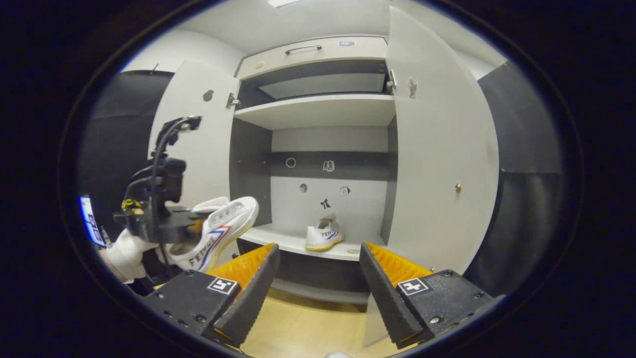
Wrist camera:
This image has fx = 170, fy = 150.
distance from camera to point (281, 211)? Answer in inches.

27.8 inches

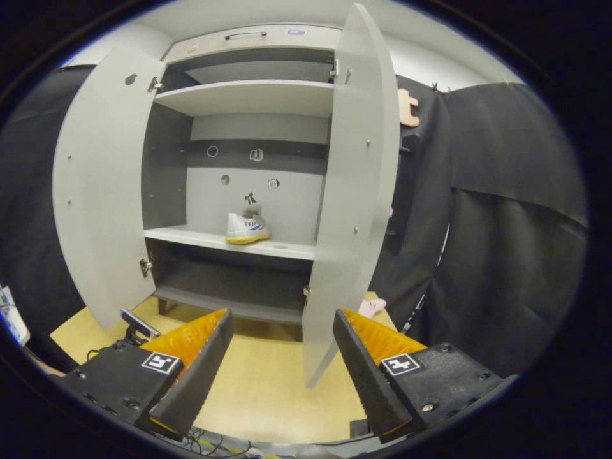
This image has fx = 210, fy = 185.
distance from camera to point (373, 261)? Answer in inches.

7.0 inches

